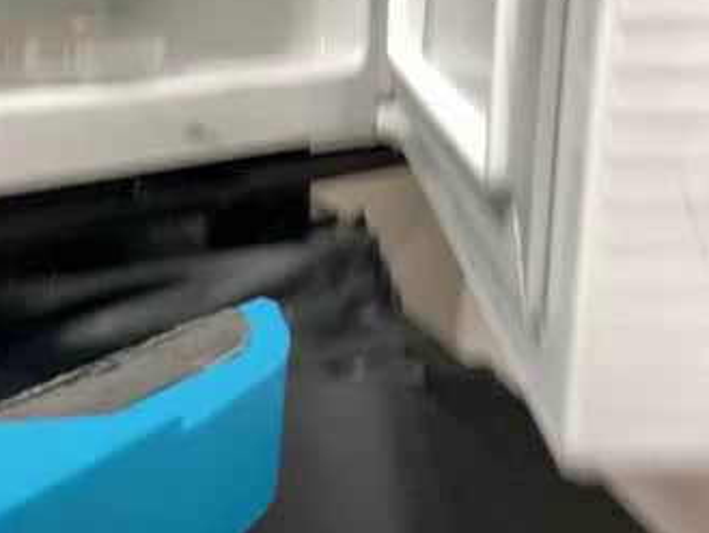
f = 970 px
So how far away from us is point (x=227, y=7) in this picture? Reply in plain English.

From where the picture was taken, point (x=227, y=7) is about 53.2 centimeters away.

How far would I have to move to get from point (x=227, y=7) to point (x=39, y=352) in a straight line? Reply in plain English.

As the crow flies, point (x=227, y=7) to point (x=39, y=352) is 26.0 centimeters.

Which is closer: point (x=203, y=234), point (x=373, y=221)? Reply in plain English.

Between point (x=203, y=234) and point (x=373, y=221), the one that comes first in depth is point (x=203, y=234).

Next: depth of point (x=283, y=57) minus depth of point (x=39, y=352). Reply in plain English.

Seen from the camera, point (x=283, y=57) lies further off than point (x=39, y=352) by about 14.9 centimeters.

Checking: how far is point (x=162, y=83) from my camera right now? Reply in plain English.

Point (x=162, y=83) sits 39.2 centimeters from the camera.

